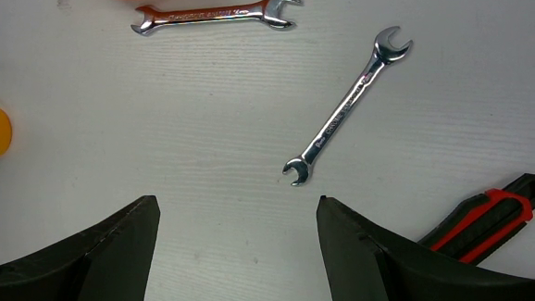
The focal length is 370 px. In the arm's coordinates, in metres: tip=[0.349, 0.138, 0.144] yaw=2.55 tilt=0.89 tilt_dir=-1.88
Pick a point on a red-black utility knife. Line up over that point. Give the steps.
Red-black utility knife: at (479, 221)
Going straight down, the gripper lands at: (297, 177)
Error right in the picture ≈ 0.118 m
Error up in the picture ≈ -0.025 m
Picture right, in the arm's axes = (cos(yaw), sin(yaw)) = (cos(2.55), sin(2.55)) = (-0.830, 0.558)
Picture up, in the arm's axes = (-sin(yaw), cos(yaw)) = (-0.558, -0.830)
Move = error right * picture right + error up * picture up = 0.118 * (-0.830, 0.558) + (-0.025) * (-0.558, -0.830) = (-0.084, 0.087) m
Target = tip + move = (0.349, 0.138) + (-0.084, 0.087) = (0.265, 0.225) m
Distance to move = sqrt((-0.084)^2 + 0.087^2) = 0.121 m
Lined up before the move (within 0.02 m)? 0.121 >= 0.02, so no
